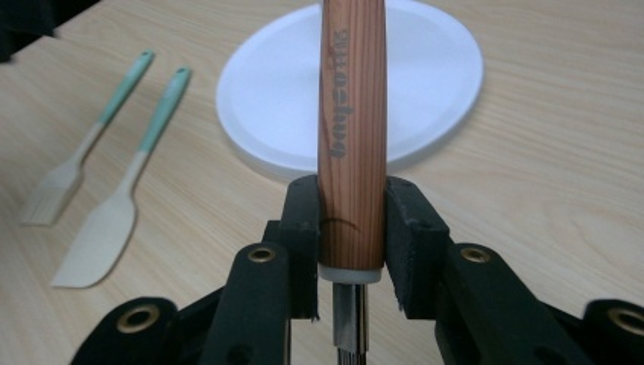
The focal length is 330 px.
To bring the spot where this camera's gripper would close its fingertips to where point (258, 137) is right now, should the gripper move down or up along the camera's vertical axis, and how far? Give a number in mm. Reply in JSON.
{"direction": "up", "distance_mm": 38}

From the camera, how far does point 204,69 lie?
1.034 ft

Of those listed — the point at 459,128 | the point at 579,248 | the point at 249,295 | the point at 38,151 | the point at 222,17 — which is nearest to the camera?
the point at 249,295

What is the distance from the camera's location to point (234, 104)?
10.30 inches

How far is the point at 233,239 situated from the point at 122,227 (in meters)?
0.08

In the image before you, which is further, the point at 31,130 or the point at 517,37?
the point at 31,130

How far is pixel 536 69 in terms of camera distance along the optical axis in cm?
24.0

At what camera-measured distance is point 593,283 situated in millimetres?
157

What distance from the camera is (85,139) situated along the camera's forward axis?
281 mm

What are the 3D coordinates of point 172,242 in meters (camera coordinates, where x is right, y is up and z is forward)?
(-0.096, -0.039, 0.212)

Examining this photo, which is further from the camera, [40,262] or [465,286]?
[40,262]

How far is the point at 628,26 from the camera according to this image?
9.76 inches

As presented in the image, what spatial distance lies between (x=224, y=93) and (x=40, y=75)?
0.853 ft

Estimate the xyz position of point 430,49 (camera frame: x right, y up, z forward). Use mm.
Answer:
(85, 103, 256)

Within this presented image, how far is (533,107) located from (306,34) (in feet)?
0.64

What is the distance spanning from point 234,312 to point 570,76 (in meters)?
0.28

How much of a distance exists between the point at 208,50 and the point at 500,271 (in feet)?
1.12

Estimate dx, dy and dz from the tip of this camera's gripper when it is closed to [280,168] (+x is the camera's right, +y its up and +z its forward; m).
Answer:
(-0.036, 0.016, 0.106)

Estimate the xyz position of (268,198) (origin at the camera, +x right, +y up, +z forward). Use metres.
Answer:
(-0.035, -0.011, 0.218)

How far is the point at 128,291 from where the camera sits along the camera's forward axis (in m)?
0.20

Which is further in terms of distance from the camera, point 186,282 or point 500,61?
point 500,61

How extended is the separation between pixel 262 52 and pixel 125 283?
21.2cm

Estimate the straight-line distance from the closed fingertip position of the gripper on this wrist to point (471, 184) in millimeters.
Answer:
118

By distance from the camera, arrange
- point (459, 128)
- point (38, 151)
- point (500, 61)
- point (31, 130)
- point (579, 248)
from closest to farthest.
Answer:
point (579, 248) → point (459, 128) → point (500, 61) → point (38, 151) → point (31, 130)

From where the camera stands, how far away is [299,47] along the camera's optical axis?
0.946 feet

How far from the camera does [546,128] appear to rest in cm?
21.0

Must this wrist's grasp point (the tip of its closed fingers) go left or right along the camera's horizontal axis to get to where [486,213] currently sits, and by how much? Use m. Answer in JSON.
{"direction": "right", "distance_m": 0.084}
